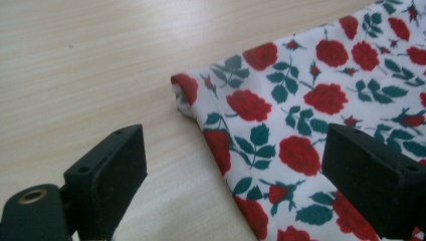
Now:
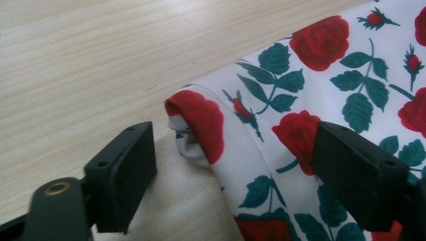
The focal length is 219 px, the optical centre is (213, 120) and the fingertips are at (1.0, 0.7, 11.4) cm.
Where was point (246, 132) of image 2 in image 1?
[210, 93]
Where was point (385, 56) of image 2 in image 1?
[298, 65]
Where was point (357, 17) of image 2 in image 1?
[282, 43]
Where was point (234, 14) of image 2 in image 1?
[215, 39]
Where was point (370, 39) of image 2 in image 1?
[289, 55]
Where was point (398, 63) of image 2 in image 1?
[305, 70]
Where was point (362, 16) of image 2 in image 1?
[285, 43]
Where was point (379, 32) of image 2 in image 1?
[295, 52]
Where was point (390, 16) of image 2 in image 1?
[301, 44]
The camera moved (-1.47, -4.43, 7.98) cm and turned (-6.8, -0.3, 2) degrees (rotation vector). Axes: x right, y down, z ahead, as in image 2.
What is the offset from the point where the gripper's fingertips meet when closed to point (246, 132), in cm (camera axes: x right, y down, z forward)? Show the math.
Same point in image 1: (210, 93)
Lens distortion: small
Without the rotation = (210, 93) rotated by (6.8, 0.3, -2) degrees = (210, 66)
Shift in y = 66 - 132 = -66 px
Pixels from centre = 66 - 120 = -54 px
Depth = (focal length * move down - pixels from centre * move ahead) / shift = (219 * (-4.43) - (-54) * 7.98) / (-66) = (-970.17 - (-430.92)) / (-66) = -539.25 / (-66) = 8.2 cm
Right of the camera = (x - centre x) * depth / focal length = (246 - 213) * 8.2 / 219 = 1.2 cm
Down from the camera = (y - centre y) * depth / focal length = (132 - 120) * 8.2 / 219 = 0.4 cm
Offset = (right, down, depth) - fingertips = (1.2, 0.4, 8.2) - (1.0, 0.7, 11.4) = (0.2, -0.3, -3.2) cm
Would the fingertips close on that exact spot? maybe
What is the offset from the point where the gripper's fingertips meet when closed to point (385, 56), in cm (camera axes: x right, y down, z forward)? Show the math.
Same point in image 1: (298, 65)
Lens distortion: small
Without the rotation = (298, 65) rotated by (6.8, 0.3, -2) degrees = (300, 33)
Shift in x = 300 - 385 = -85 px
Pixels from centre = 300 - 213 = 87 px
Depth = (focal length * move right - pixels from centre * move ahead) / shift = (219 * (-1.47) - 87 * 7.98) / (-85) = (-321.93 - 694.26) / (-85) = -1016.19 / (-85) = 12.0 cm
Right of the camera: about 9.6 cm
Down from the camera: about -3.6 cm
Offset = (right, down, depth) - fingertips = (9.6, -3.6, 12.0) - (1.0, 0.7, 11.4) = (8.6, -4.3, 0.6) cm
Would the fingertips close on that exact spot? no
